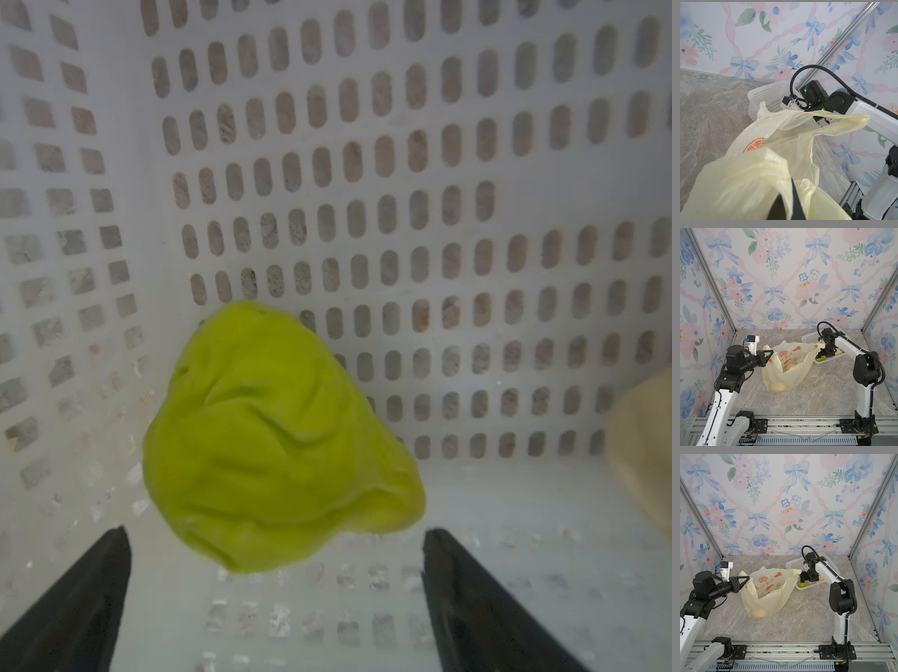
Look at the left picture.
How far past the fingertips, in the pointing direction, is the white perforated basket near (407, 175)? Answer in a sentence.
Moving straight along its axis, the tool tip reaches the level of the white perforated basket near (407, 175) after 6.0 cm.
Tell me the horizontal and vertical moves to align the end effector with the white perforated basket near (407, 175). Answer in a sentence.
Aiming the tool tip at the white perforated basket near (407, 175) without moving forward requires 3.7 cm to the right and 7.8 cm up.
